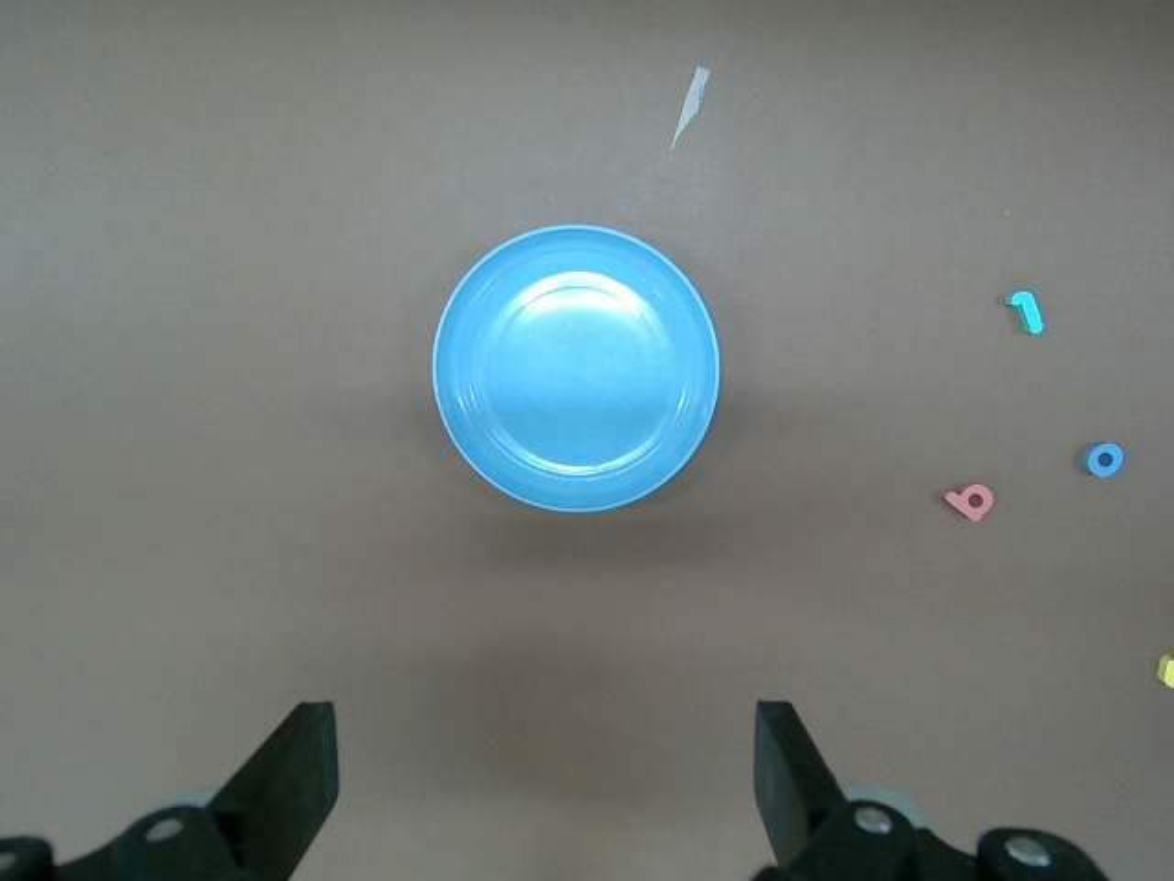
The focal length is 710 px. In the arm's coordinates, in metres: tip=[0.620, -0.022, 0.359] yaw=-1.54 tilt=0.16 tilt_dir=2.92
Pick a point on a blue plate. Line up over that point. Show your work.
Blue plate: at (578, 368)
Going straight down, the gripper lands at: (597, 415)
Offset right in the image ≈ -0.014 m
Offset up in the image ≈ 0.034 m
Image right, in the arm's axes = (cos(yaw), sin(yaw)) = (cos(-1.54), sin(-1.54)) = (0.031, -1.000)
Image up, in the arm's axes = (-sin(yaw), cos(yaw)) = (1.000, 0.031)
Move = offset right * image right + offset up * image up = -0.014 * (0.031, -1.000) + 0.034 * (1.000, 0.031) = (0.034, 0.015) m
Goal = tip + move = (0.620, -0.022) + (0.034, 0.015) = (0.654, -0.007) m
Distance to move = sqrt(0.034^2 + 0.015^2) = 0.037 m
Already lined up (within 0.02 m)? 0.037 >= 0.02, so no
